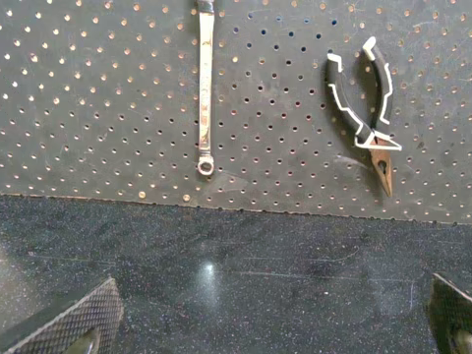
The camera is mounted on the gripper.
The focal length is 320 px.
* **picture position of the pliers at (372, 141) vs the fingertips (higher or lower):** higher
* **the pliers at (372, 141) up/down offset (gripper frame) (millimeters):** 37 down
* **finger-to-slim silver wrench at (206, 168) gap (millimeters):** 273
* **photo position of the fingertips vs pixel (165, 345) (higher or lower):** higher
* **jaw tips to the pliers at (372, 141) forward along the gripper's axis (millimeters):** 243
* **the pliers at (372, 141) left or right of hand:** right
